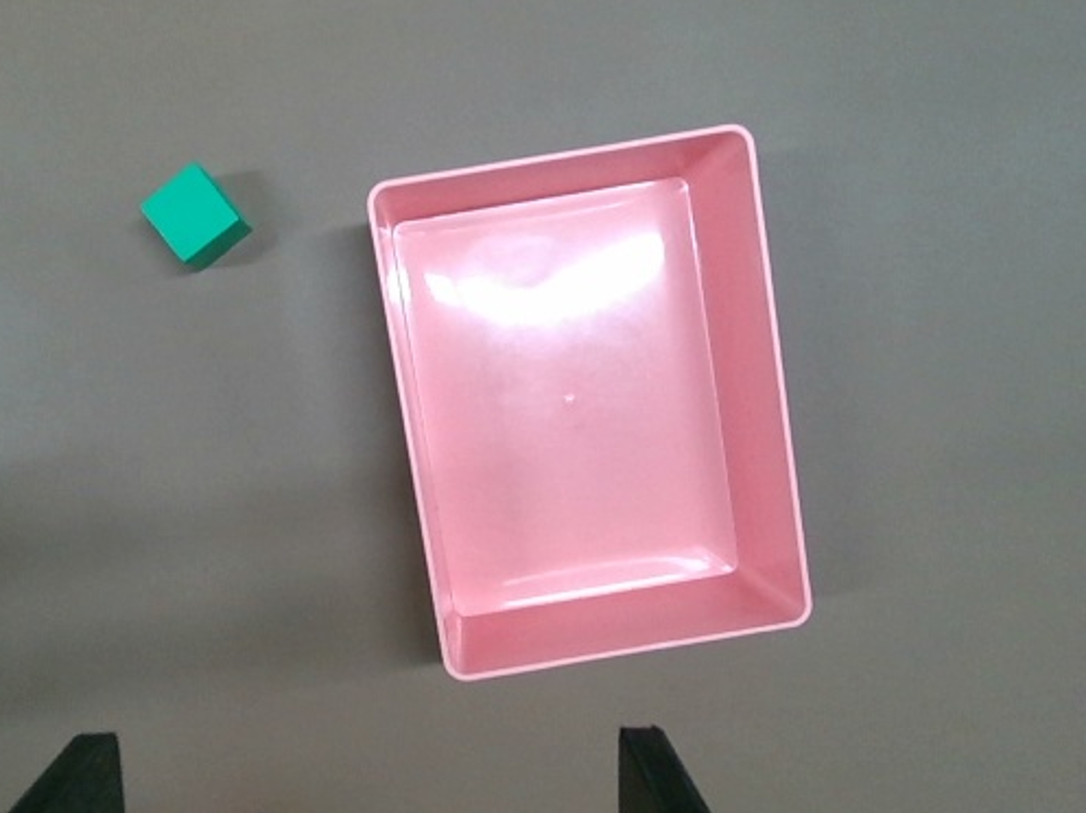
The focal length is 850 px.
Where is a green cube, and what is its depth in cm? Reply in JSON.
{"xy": [191, 213], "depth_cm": 56.5}
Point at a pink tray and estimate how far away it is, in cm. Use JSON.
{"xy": [580, 298], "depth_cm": 61.7}
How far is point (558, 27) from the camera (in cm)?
59.9
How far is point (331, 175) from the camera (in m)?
0.61
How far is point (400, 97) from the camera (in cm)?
60.4
